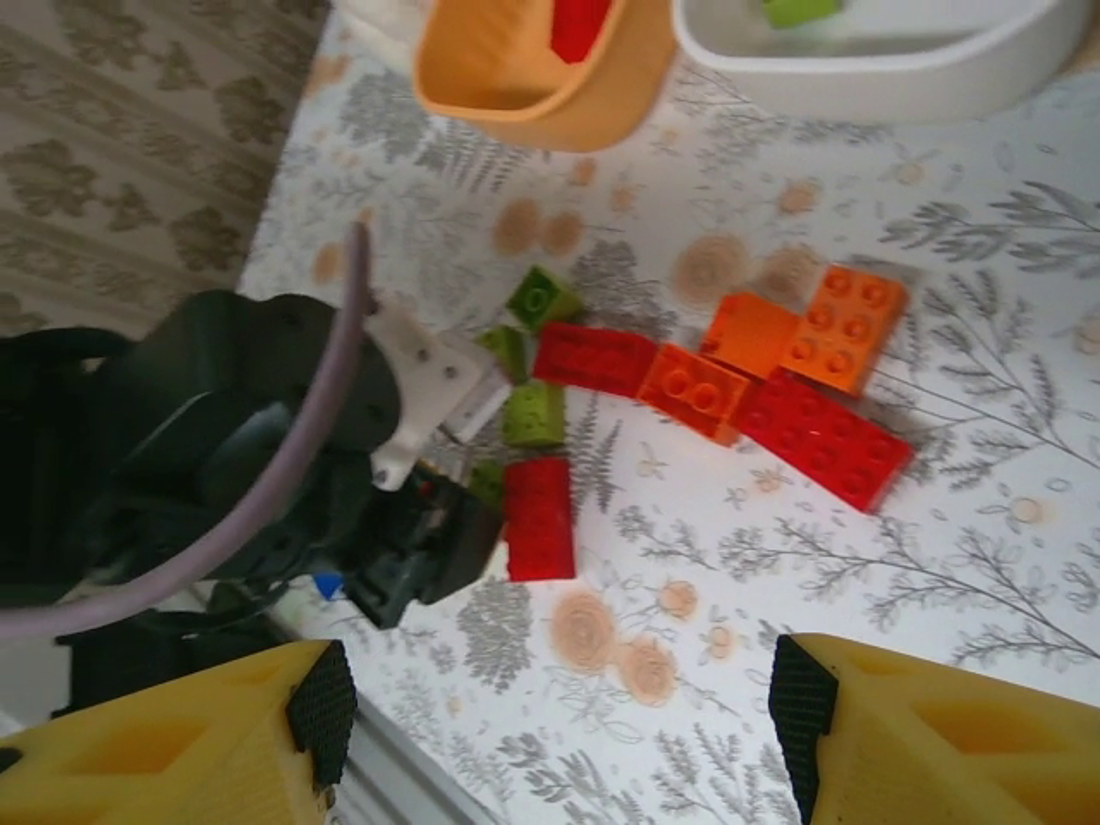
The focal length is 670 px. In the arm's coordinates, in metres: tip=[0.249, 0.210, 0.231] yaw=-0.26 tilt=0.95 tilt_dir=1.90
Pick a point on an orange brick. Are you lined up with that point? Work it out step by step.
Orange brick: at (853, 313)
Going straight down, the gripper lands at: (904, 632)
Error right in the image ~ 0.005 m (as if seen from straight overhead; perspective puts the point's pixel left of the landing spot)
Error up in the image ~ 0.125 m
Image right, in the arm's axes = (cos(yaw), sin(yaw)) = (cos(-0.26), sin(-0.26)) = (0.966, -0.257)
Image up, in the arm's axes = (-sin(yaw), cos(yaw)) = (0.257, 0.966)
Move = error right * image right + error up * image up = 0.005 * (0.966, -0.257) + 0.125 * (0.257, 0.966) = (0.037, 0.119) m
Goal = tip + move = (0.249, 0.210) + (0.037, 0.119) = (0.286, 0.329) m
Distance to move = sqrt(0.037**2 + 0.119**2) = 0.125 m
Lined up (within 0.02 m)? 0.125 >= 0.02, so no
